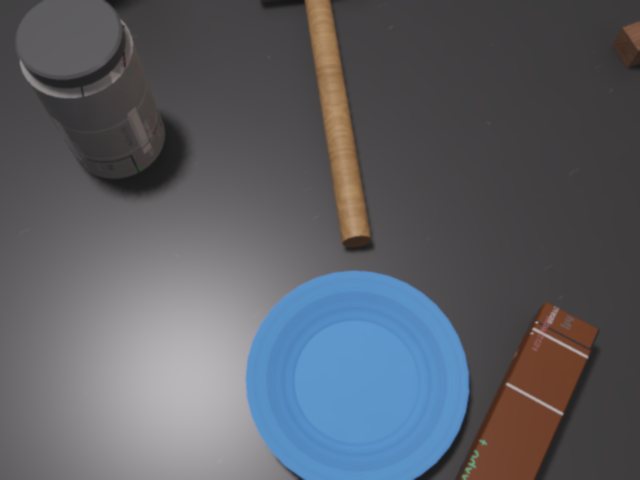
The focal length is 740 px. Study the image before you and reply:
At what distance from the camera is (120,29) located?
53.2cm

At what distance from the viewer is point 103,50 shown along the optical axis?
524mm

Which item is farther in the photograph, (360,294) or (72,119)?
(360,294)

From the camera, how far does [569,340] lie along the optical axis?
56.3 cm

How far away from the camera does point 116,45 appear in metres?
0.53

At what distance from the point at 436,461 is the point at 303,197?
24.8 centimetres

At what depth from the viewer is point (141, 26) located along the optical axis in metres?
0.72

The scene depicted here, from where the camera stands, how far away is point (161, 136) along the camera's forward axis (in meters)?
0.65

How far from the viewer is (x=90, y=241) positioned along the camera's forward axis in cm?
63.1

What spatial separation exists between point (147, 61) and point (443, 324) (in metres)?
0.37

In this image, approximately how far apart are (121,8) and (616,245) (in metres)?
0.52

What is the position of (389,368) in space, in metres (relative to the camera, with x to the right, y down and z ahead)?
(0.055, 0.102, 0.585)

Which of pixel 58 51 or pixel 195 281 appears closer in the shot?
pixel 58 51

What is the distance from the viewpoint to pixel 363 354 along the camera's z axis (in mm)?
589

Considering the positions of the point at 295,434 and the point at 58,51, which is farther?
the point at 295,434

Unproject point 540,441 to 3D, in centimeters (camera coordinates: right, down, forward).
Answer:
(16.0, 14.6, 53.4)

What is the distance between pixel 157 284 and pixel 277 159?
6.07 inches
